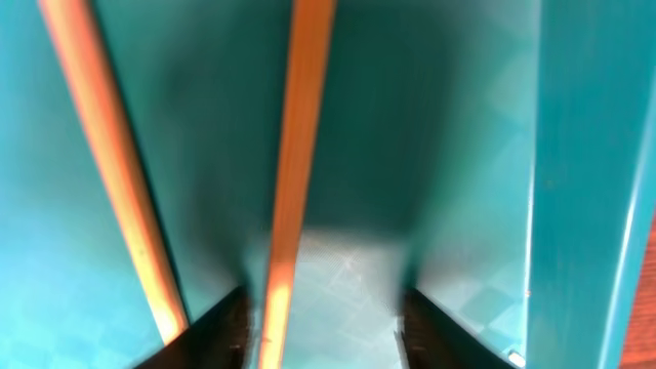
**Question:** How far does pixel (451, 138) lie from the point of view of this shot?
A: 78 millimetres
B: 114 millimetres
**Answer:** A: 78 millimetres

**Question:** I'd like the distance from the camera to pixel (520, 185).
A: 42 millimetres
B: 11 millimetres
C: 22 millimetres
D: 83 millimetres
**Answer:** D: 83 millimetres

**Question:** Find the distance between pixel (528, 229) and the camera.
A: 48 millimetres
B: 89 millimetres
C: 26 millimetres
**Answer:** B: 89 millimetres

**Question:** Give me the range from the camera to pixel (279, 282).
A: 96 millimetres
B: 158 millimetres
**Answer:** A: 96 millimetres

**Question:** Pixel (478, 43) is how far from the camera?
A: 468 millimetres
B: 130 millimetres
C: 247 millimetres
D: 69 millimetres
**Answer:** D: 69 millimetres

**Question:** How far into the scene is pixel (308, 267), counting from the camera?
A: 54 millimetres
B: 95 millimetres
C: 31 millimetres
D: 166 millimetres
**Answer:** B: 95 millimetres

**Question:** How far do you reckon pixel (279, 282) is from pixel (520, 185)?
A: 133 millimetres
B: 254 millimetres
C: 70 millimetres
D: 37 millimetres
**Answer:** C: 70 millimetres

